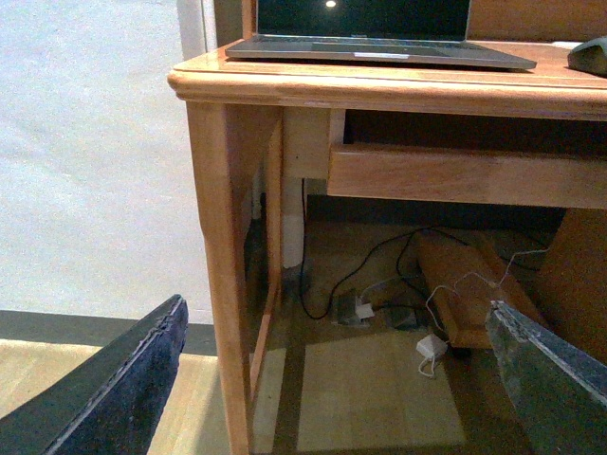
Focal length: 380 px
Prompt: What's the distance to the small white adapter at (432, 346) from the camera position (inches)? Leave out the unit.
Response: 39.1

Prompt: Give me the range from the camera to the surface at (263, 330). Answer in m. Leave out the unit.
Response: 0.926

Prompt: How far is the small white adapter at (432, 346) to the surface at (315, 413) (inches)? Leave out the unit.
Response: 14.3

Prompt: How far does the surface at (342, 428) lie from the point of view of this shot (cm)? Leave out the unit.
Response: 81.5

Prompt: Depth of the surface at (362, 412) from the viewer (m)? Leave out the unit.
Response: 0.848

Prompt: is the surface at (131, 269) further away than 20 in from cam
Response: yes

